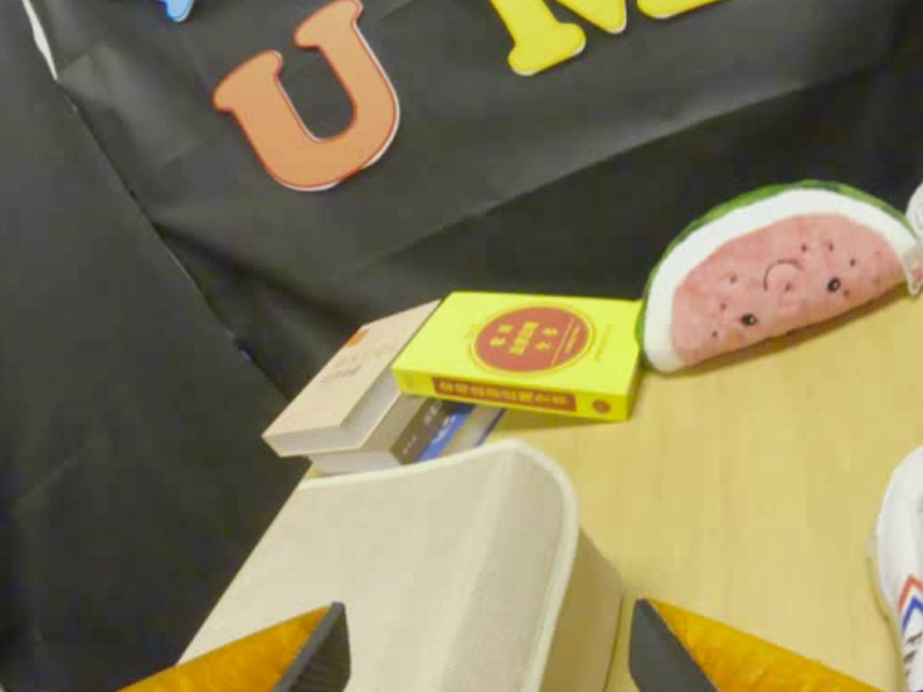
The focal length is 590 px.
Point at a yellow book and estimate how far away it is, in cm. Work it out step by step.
Position in the image: (527, 354)
Endpoints: (404, 347), (638, 361)
Size in the image = √((638 - 404)² + (361 - 347)²) = 234 px
True size ≈ 26.9 cm
Depth = focal length · true size / size in the image = 590 · 26.9 / 234 = 67.8 cm
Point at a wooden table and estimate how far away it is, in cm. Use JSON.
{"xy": [760, 485], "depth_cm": 41.4}
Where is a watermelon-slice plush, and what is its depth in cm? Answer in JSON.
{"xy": [778, 275], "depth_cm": 50.7}
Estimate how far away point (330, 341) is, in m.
1.08
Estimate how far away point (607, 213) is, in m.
0.82
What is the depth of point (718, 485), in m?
0.44
